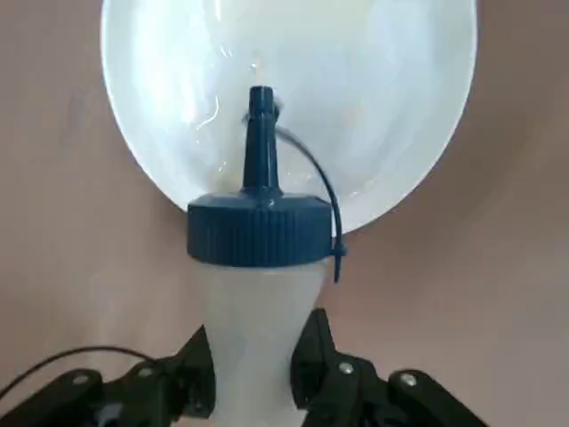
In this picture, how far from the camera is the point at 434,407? About 0.087m.
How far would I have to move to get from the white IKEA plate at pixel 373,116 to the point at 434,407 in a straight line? It comes to 0.156m.
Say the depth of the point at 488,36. Its depth is about 0.194m.
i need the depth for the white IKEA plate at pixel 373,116 Estimated at 0.200m.
